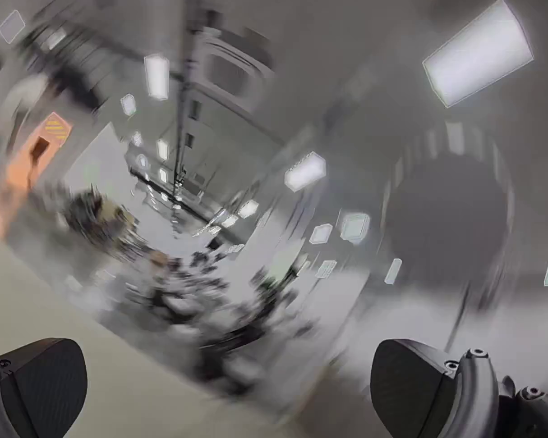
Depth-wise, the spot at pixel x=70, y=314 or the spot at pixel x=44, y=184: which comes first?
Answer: the spot at pixel x=70, y=314
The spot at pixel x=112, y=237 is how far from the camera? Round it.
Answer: 6.4m
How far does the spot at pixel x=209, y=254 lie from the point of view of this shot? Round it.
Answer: 4.1m
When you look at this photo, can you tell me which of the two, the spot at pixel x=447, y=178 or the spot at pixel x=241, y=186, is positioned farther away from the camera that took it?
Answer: the spot at pixel x=241, y=186
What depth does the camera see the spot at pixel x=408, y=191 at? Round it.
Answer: 1.4m
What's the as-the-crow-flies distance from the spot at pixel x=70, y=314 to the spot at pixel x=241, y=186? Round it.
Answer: 8.1m
